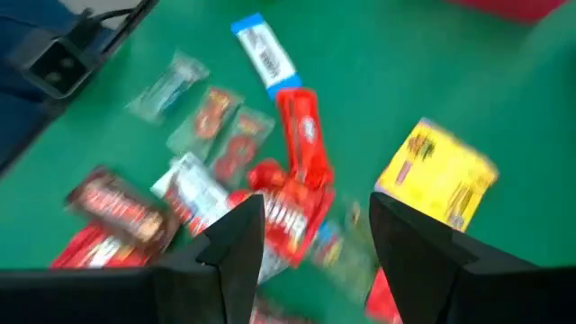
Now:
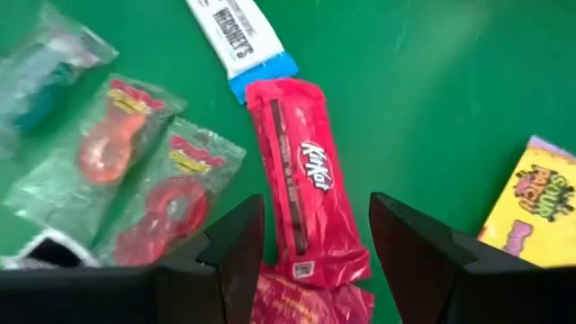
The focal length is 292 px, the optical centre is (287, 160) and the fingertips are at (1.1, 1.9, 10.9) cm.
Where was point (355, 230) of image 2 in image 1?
[326, 159]
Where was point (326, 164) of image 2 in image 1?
[313, 131]
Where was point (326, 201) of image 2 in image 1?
[312, 147]
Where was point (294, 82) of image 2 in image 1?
[300, 90]
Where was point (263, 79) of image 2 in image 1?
[284, 88]
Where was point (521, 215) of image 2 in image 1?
[408, 159]
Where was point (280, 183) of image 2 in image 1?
[291, 139]
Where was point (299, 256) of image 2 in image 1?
[299, 168]
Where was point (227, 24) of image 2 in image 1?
[265, 60]
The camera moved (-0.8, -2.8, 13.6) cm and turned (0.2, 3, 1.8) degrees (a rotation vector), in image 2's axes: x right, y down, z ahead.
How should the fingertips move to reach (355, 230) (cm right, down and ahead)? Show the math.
Same point in image 1: (326, 159)
Lens distortion: small
With the camera's turn undone = (326, 159) rotated by (-0.2, -3, -1.8) degrees = (311, 159)
Shift in y = 159 − 230 = -71 px
Pixels from centre = 159 − 160 = -1 px
Depth = (focal length × move down − pixels from centre × move ahead) ÷ shift = (292 × (-2.8) − (-1) × 13.6) ÷ (-71) = (-817.6 − (-13.6)) ÷ (-71) = -804 ÷ (-71) = 11.3 cm
Right of the camera = (x − centre x) × depth ÷ focal length = (355 − 287) × 11.3 ÷ 292 = 2.6 cm
Down from the camera = (y − centre y) × depth ÷ focal length = (230 − 160) × 11.3 ÷ 292 = 2.7 cm
From the fingertips = (right, down, depth) − fingertips = (2.6, 2.7, 11.3) − (1.1, 1.9, 10.9) = (1.5, 0.8, 0.4) cm
Between the fingers? yes
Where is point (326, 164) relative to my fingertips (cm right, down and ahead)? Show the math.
Same point in image 1: (313, 131)
Lens distortion: small, but the shift is too small to rely on once the turn is undone
Estimated depth ≈ 11.8 cm
Right of the camera = (x − centre x) × depth ÷ focal length = (326 − 287) × 11.8 ÷ 292 = 1.6 cm
Down from the camera = (y − centre y) × depth ÷ focal length = (164 − 160) × 11.8 ÷ 292 = 0.2 cm
From the fingertips = (right, down, depth) − fingertips = (1.6, 0.2, 11.8) − (1.1, 1.9, 10.9) = (0.5, -1.7, 0.9) cm
Between the fingers? maybe
